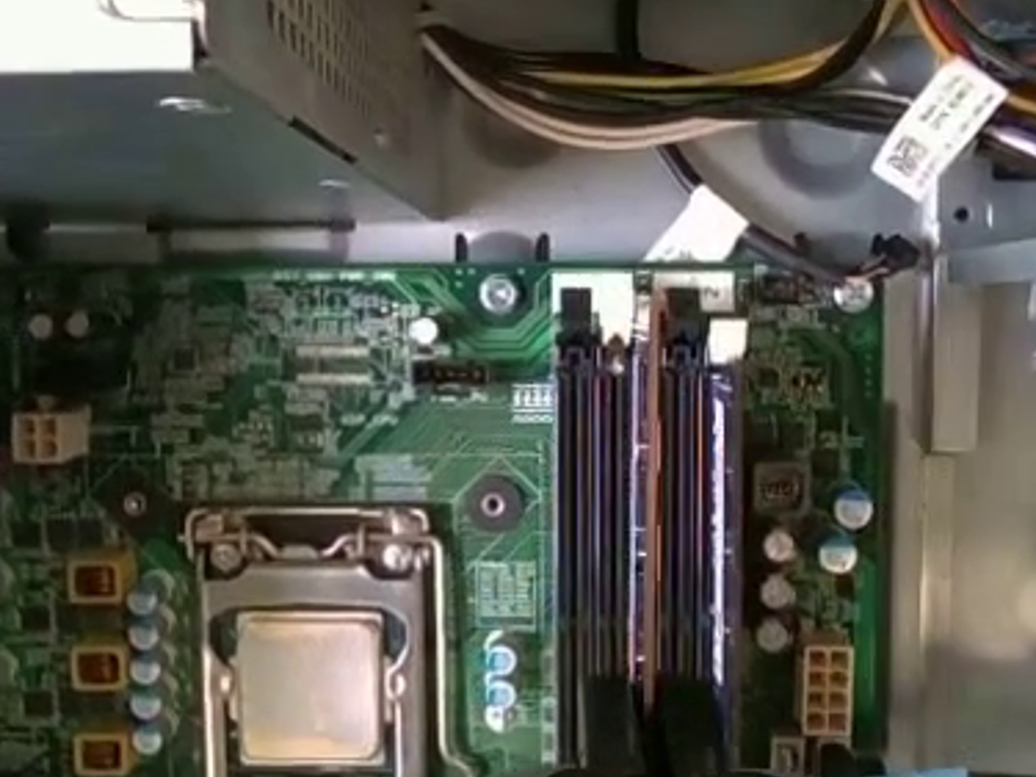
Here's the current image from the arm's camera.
(1) Please report the distance between the lens and the motherboard. Give it in centimeters.
Solution: 22.1 cm
(2) teleop here, will the square silver processor @ (310, 667) fit between the pads at 1.6 cm open? Write 1 for yes and 0 for no.
Solution: 0
(3) Depth of the square silver processor @ (310, 667) from the viewer (centimeters)?
Solution: 22.5 cm
